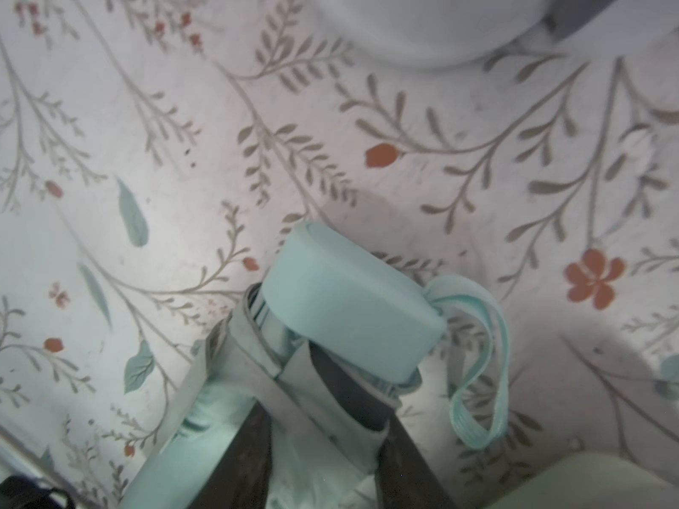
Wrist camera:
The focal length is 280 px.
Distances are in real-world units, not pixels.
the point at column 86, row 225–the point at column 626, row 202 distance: 182 millimetres.
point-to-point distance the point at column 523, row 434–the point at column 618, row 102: 102 millimetres.
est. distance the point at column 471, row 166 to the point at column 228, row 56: 81 millimetres.
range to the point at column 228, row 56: 87 millimetres.
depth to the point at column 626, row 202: 84 millimetres.
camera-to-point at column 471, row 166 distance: 87 millimetres.
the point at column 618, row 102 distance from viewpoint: 79 millimetres.
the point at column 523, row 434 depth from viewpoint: 106 millimetres.
